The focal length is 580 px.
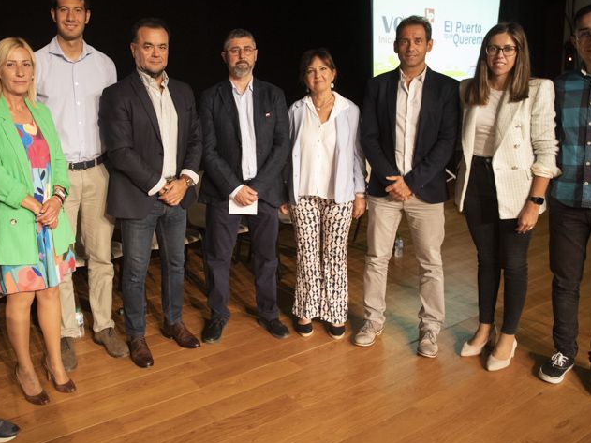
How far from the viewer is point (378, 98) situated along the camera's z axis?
10.1 feet

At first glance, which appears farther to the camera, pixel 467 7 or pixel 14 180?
pixel 467 7

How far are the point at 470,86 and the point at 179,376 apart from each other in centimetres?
203

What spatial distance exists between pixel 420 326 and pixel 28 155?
221 centimetres

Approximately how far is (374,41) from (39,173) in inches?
168

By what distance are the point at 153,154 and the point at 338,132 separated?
3.23ft

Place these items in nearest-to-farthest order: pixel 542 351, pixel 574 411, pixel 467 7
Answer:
pixel 574 411, pixel 542 351, pixel 467 7

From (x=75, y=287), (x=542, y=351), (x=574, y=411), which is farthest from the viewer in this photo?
(x=75, y=287)

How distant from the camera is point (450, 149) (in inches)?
117

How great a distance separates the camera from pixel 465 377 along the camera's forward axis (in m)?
3.01

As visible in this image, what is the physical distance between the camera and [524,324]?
3.67 m

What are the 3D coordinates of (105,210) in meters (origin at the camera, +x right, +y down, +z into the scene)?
(-1.01, -0.06, 2.99)

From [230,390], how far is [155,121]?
1.38 meters

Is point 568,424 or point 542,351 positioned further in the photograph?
point 542,351

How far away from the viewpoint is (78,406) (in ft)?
8.57

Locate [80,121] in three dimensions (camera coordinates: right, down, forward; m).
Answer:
(-1.11, -0.52, 2.88)

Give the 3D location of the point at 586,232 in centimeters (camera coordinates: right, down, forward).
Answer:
(135, 5, 288)

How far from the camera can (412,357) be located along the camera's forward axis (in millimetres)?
3203

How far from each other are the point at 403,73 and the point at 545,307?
1.92 meters

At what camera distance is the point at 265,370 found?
3.01 metres

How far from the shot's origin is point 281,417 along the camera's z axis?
2.61 meters

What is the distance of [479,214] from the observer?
9.72ft

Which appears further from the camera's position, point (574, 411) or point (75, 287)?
point (75, 287)
